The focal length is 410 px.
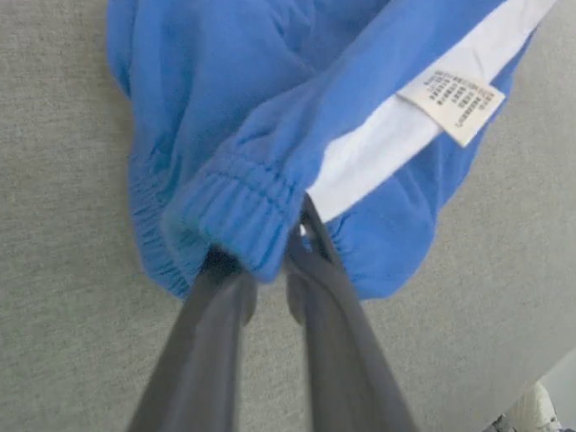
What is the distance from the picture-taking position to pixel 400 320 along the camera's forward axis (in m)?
0.242

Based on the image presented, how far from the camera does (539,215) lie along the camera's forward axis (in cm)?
33.3

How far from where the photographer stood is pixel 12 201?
0.441ft

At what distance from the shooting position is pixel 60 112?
14.3 centimetres

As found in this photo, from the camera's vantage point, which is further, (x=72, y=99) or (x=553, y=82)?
(x=553, y=82)

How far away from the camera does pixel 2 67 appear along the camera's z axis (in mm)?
132

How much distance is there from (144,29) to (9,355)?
12.7 centimetres

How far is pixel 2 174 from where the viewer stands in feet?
0.435

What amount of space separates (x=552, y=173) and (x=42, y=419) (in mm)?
380

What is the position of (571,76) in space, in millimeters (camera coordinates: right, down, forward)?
(260, -129, 377)

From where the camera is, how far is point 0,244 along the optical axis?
5.22 inches

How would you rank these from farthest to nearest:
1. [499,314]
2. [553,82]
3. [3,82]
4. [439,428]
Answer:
[553,82] → [499,314] → [439,428] → [3,82]

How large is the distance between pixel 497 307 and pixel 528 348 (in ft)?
0.157

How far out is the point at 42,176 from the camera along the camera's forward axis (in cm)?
14.0

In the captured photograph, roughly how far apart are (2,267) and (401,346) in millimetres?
202

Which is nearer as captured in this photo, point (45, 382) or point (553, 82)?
point (45, 382)

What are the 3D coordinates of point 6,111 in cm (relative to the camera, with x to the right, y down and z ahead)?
(-10.1, -3.7, 13.3)
